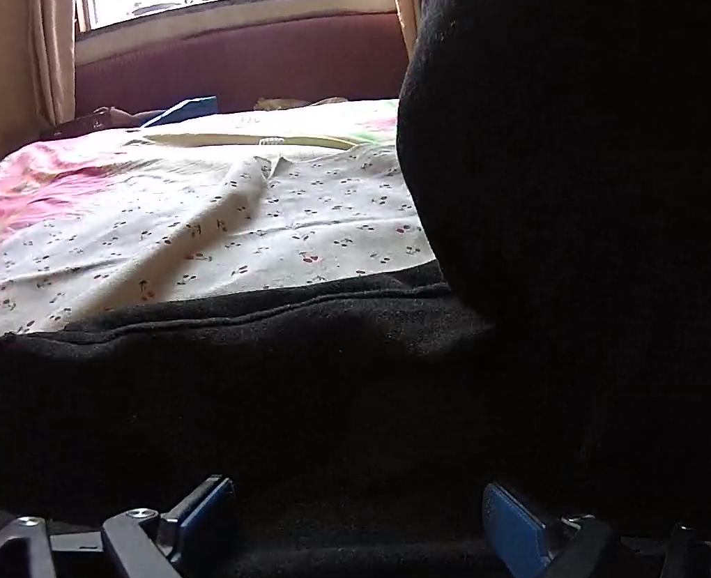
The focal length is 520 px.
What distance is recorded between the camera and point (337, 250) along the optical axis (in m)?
0.347

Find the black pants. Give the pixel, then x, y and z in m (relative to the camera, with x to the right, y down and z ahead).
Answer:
(281, 399), at (-0.022, 0.033, 0.154)

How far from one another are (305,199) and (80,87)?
1827mm

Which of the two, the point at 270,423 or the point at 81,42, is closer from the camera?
the point at 270,423

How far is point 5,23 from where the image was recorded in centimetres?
153.2

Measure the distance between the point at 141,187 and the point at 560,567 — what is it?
580 mm

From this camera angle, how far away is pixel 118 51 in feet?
6.027

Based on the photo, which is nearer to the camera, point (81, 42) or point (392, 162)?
point (392, 162)

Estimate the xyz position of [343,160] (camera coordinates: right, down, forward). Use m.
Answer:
(-0.012, -0.141, 0.556)

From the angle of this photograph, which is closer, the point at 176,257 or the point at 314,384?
the point at 314,384

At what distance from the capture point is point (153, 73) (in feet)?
6.035

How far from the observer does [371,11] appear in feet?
6.672

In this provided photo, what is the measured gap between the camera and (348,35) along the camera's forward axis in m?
1.973

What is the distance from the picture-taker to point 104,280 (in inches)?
11.22

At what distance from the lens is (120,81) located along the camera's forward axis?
1.807 m

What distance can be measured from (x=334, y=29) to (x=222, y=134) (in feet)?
4.768

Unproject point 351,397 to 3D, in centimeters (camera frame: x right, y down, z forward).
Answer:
(-0.1, 3.3, 15.7)

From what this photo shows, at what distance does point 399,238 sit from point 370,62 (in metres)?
1.867
